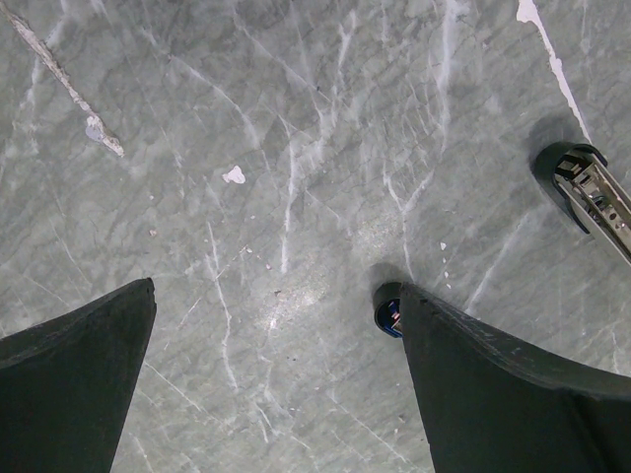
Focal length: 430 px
The surface at (171, 124) is less than 42 centimeters from camera, true?
=> Yes
Out of the surface at (76, 86) and the surface at (39, 422), which one is the farther away?
=> Looks like the surface at (76, 86).
Estimate how far from the lens the surface at (513, 302) is.
=> Its depth is about 29.2 centimeters.
How far does the surface at (513, 302) sit from the surface at (217, 270)?
=> Looks like 19.8 centimeters.
